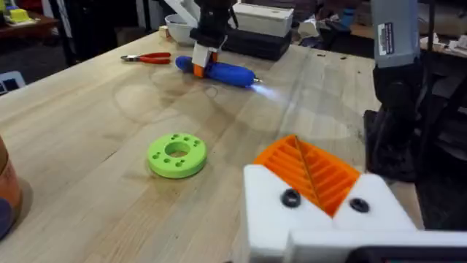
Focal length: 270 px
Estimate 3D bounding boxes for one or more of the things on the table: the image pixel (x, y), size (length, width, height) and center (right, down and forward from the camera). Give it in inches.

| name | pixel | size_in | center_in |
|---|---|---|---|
| green plastic ring | [160, 162] | [3.3, 3.1, 0.9] | [-3.3, 1.6, 15.8] |

